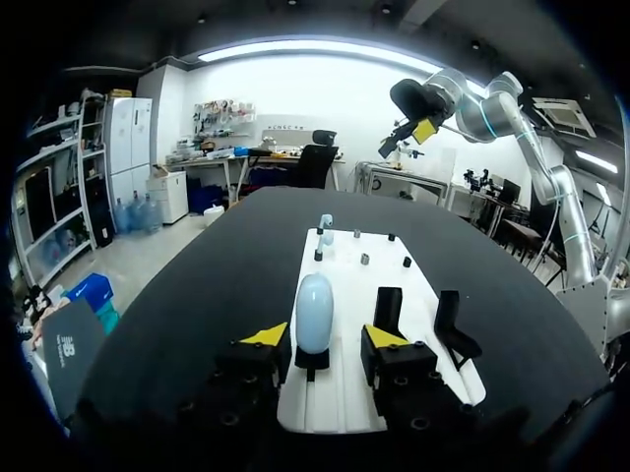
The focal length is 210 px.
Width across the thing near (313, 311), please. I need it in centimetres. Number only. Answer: 2.2
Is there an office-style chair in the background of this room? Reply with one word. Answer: Yes
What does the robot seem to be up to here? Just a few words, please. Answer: Handling parts on a white board
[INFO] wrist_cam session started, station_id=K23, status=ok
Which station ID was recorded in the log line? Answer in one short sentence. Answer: The station ID recorded is K23.
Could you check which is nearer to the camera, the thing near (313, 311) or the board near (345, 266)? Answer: thing near (313, 311)
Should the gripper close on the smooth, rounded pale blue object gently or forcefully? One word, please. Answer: Gently
